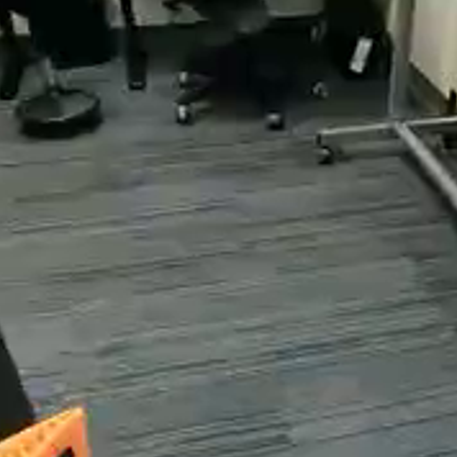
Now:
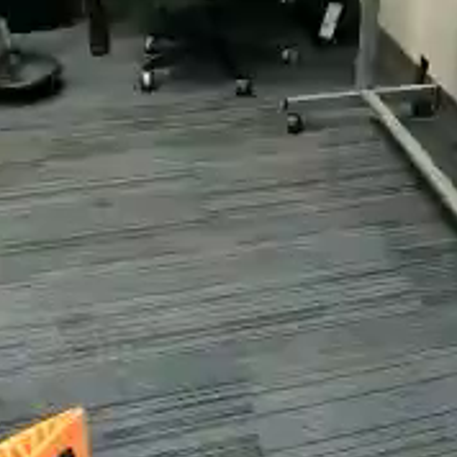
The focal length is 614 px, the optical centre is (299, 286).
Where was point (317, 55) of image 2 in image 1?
[347, 88]
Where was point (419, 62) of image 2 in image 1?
[449, 96]
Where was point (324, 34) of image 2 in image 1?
[354, 68]
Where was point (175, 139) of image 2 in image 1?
[210, 172]
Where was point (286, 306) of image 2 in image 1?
[318, 337]
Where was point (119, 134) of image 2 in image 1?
[155, 167]
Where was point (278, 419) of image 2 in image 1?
[312, 450]
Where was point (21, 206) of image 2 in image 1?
[61, 236]
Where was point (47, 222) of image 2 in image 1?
[86, 251]
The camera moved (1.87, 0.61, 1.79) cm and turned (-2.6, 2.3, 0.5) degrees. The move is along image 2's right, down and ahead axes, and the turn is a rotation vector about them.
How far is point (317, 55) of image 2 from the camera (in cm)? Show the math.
Same point in image 1: (347, 88)
Lens distortion: small
Corrected for the turn = (347, 88) rotated by (2.6, -2.3, -0.5) degrees = (321, 57)
Shift in x = 321 - 317 = 4 px, too small to triangulate
Estimated depth ≈ 263.0 cm
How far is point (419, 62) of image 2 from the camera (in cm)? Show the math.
Same point in image 1: (449, 96)
Lens distortion: small
Corrected for the turn = (449, 96) rotated by (2.6, -2.3, -0.5) degrees = (423, 66)
Shift in x = 423 - 419 = 4 px, too small to triangulate
Estimated depth ≈ 227.0 cm
